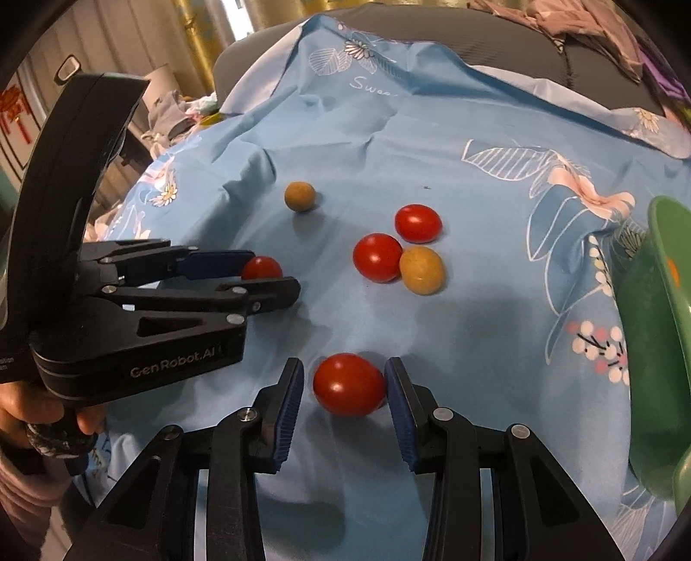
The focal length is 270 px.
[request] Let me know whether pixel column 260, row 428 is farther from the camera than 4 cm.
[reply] yes
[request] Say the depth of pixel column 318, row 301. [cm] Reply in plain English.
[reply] I'd estimate 16.1 cm.
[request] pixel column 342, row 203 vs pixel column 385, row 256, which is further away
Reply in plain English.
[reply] Looks like pixel column 342, row 203.
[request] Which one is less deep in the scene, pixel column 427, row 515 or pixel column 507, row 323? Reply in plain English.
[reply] Pixel column 427, row 515, by the look of it.
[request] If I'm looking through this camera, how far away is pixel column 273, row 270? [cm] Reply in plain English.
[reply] Approximately 15.8 cm.
